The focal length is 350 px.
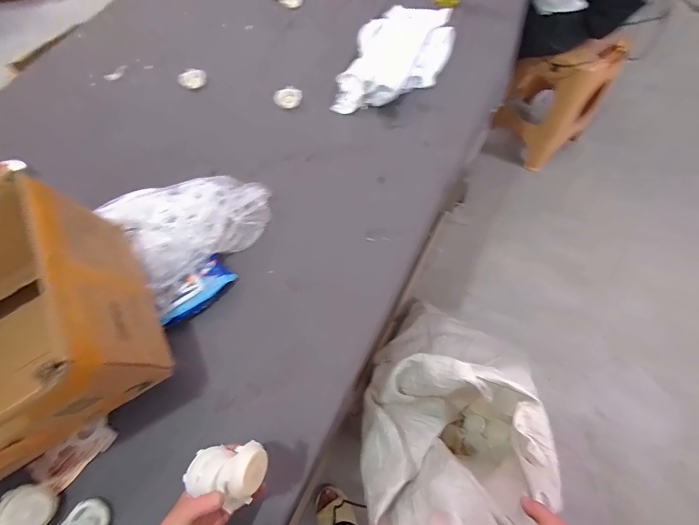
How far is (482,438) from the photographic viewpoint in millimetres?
1001

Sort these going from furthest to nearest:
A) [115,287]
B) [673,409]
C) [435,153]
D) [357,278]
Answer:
[673,409], [435,153], [357,278], [115,287]

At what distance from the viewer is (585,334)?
1.256 meters

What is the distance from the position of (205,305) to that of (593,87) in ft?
5.130

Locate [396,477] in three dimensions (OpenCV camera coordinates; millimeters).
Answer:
(87, 396, 637)

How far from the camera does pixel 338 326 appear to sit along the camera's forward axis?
0.631 metres

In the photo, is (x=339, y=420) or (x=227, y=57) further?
(x=227, y=57)

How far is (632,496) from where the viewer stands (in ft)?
3.699

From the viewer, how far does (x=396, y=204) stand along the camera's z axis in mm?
704

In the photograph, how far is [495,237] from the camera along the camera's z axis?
4.760 feet

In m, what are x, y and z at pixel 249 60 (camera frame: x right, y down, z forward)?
(-0.276, -0.555, 0.954)

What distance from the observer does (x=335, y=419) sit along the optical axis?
1.865 feet

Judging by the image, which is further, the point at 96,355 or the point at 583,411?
the point at 583,411

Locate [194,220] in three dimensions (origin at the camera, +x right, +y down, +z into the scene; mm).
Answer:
(-307, -84, 685)

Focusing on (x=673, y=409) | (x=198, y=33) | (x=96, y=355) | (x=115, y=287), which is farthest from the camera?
(x=673, y=409)

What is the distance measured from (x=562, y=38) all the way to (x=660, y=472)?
149.8 cm

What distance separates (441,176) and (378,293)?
0.300 m

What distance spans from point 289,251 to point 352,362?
0.824ft

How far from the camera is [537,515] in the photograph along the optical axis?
0.426 m

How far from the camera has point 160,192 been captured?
691mm

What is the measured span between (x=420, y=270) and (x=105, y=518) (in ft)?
3.692

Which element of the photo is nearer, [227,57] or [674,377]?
[227,57]

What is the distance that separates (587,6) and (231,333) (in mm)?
1454
